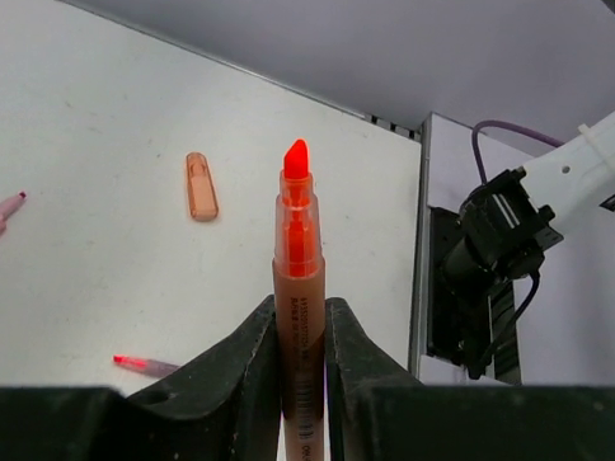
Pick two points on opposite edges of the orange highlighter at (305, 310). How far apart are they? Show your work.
Actual size ~ 1.1 cm
Edge pixels: (276, 310), (324, 310)
Size in pixels = 324 - 276 = 48 px
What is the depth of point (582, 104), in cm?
68.8
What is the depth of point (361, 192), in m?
0.596
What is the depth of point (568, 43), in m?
0.626
